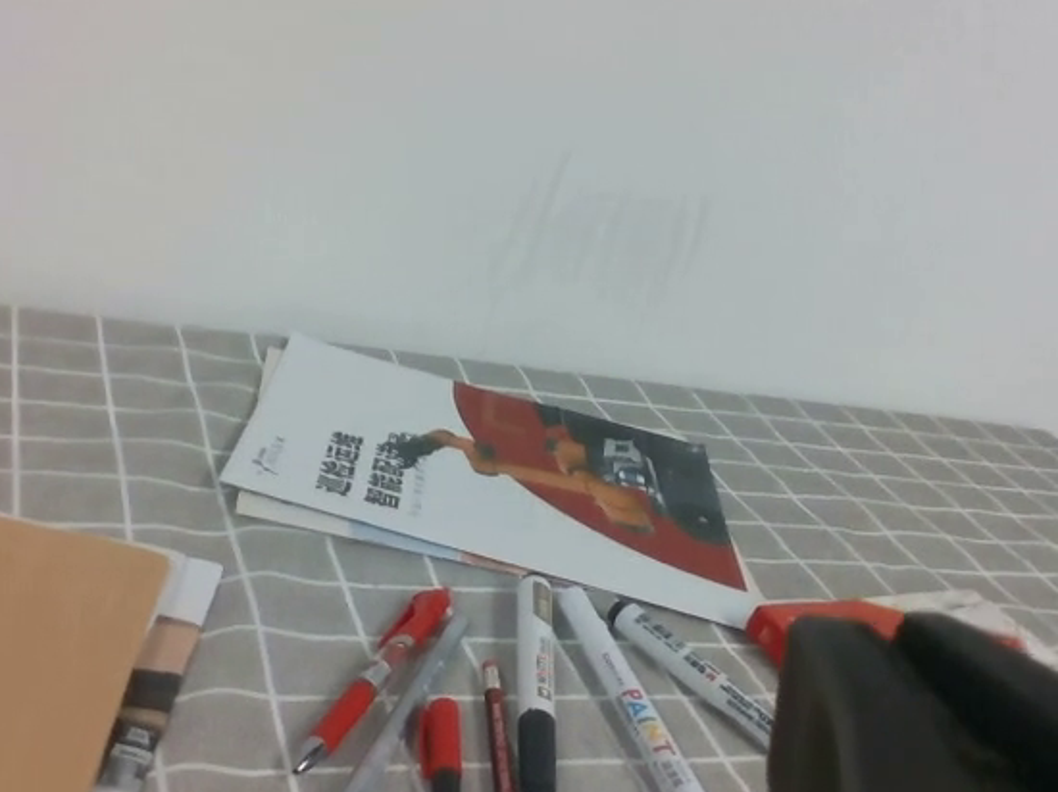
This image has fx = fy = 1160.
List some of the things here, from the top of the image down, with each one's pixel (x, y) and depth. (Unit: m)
red pen: [426, 610], 0.524 m
white marker: [639, 627], 0.554 m

